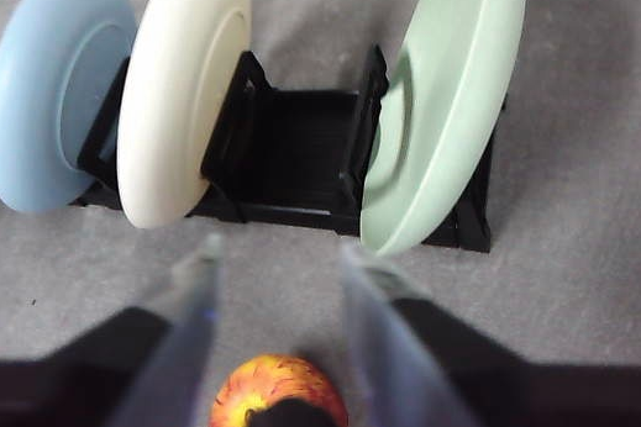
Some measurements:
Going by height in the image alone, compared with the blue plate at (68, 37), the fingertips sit lower.
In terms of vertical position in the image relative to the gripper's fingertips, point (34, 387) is further down.
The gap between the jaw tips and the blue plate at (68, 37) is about 299 mm.
